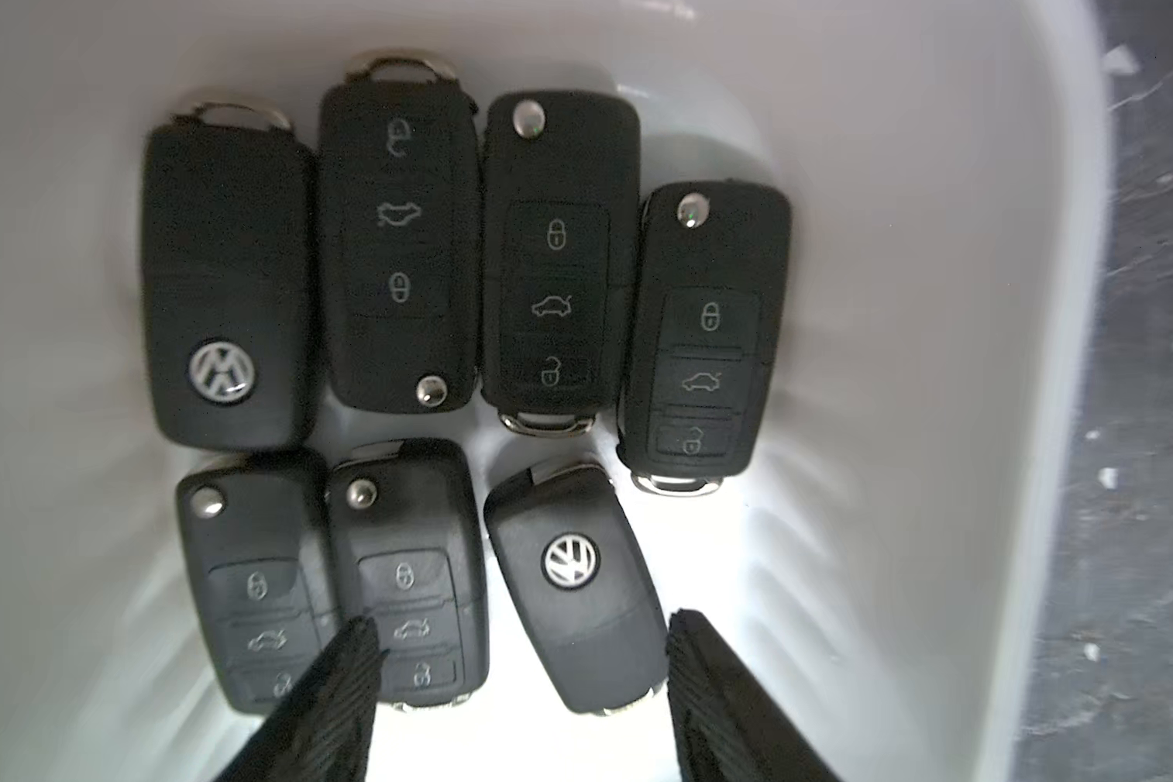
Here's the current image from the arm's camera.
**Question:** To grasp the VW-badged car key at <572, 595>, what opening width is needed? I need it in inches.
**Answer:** 1.3

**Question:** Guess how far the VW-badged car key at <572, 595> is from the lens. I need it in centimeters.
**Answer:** 12.2

